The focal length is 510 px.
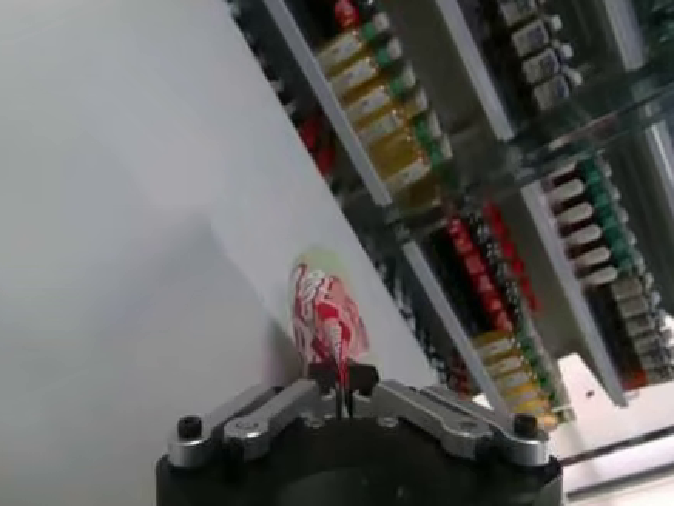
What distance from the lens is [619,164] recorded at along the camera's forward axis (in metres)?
1.627

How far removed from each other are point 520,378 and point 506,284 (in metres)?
0.339

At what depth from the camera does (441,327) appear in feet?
6.116

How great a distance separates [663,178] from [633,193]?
242 mm

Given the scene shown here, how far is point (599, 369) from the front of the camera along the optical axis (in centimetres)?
167.2

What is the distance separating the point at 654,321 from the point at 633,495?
65.14 inches

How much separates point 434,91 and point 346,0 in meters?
0.481

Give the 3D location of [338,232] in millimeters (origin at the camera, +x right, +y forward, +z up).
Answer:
(1, 557, 23)

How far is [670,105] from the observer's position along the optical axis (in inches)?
47.81

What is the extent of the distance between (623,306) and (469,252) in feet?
1.686

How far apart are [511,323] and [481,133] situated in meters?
0.583

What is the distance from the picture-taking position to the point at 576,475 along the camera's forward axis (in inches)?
105.50

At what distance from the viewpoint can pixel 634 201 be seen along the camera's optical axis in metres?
1.685

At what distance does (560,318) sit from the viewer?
6.343ft

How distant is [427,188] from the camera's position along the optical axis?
136.9 centimetres

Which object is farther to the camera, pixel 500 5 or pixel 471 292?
pixel 471 292

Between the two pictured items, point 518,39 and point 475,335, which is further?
point 475,335

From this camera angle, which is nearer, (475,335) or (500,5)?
(500,5)

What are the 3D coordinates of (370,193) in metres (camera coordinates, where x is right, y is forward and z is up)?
(0.090, 1.387, 0.161)

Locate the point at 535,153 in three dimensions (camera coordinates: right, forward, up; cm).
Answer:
(48.2, 126.0, 24.2)

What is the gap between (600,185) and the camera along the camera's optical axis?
143.5cm
